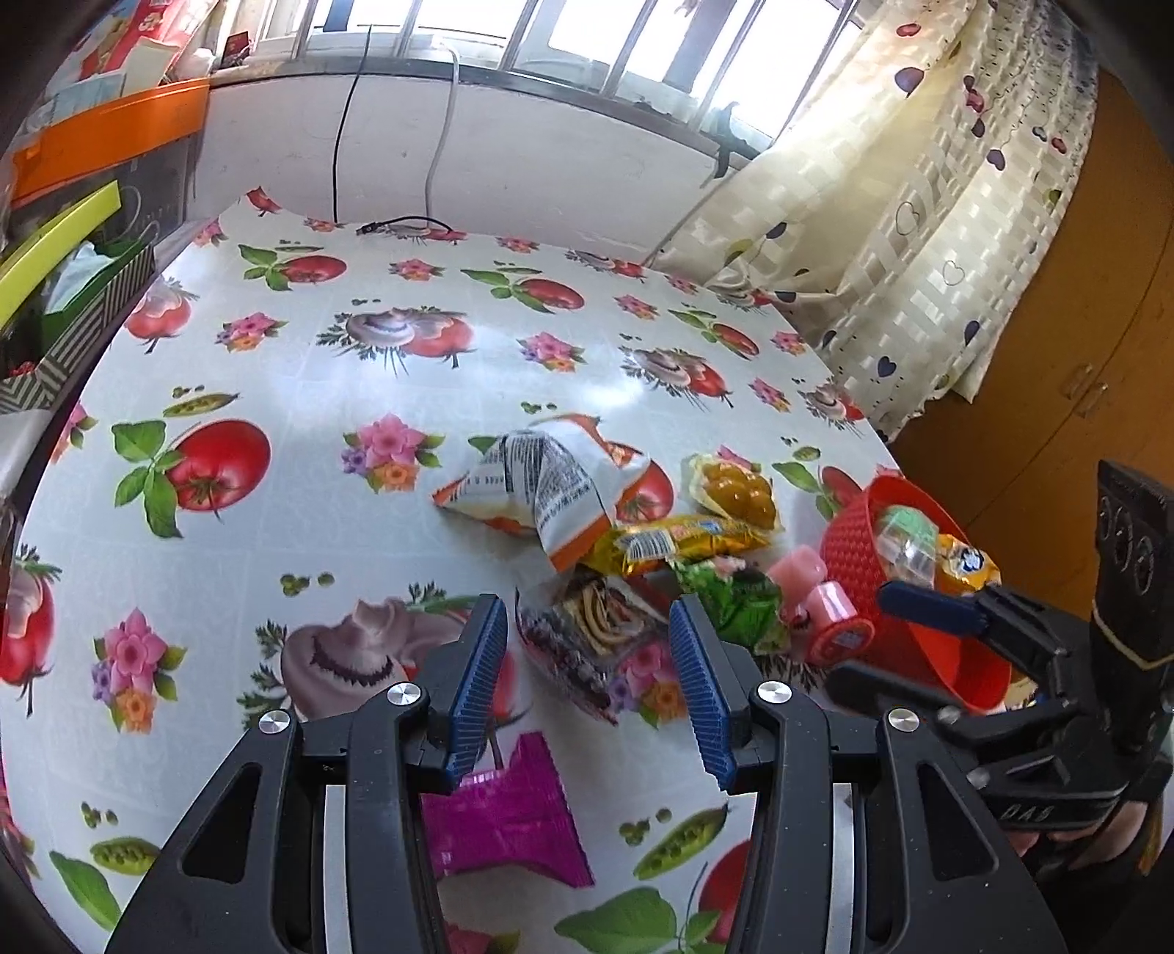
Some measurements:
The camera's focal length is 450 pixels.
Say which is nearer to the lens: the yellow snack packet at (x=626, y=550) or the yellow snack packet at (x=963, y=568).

yellow snack packet at (x=626, y=550)

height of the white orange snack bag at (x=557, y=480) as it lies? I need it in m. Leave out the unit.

0.06

